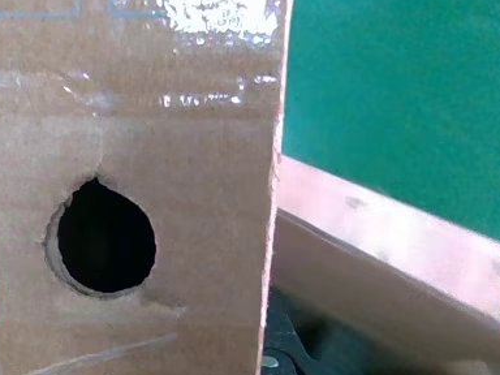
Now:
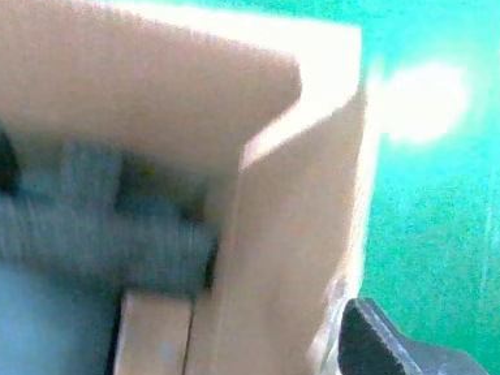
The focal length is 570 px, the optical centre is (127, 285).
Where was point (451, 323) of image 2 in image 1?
out of view
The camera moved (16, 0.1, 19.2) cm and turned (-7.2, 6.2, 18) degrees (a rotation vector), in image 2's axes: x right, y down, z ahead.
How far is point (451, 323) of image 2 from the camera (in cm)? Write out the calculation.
Same point in image 1: out of view, so can't triangulate
Depth ≈ 41.0 cm
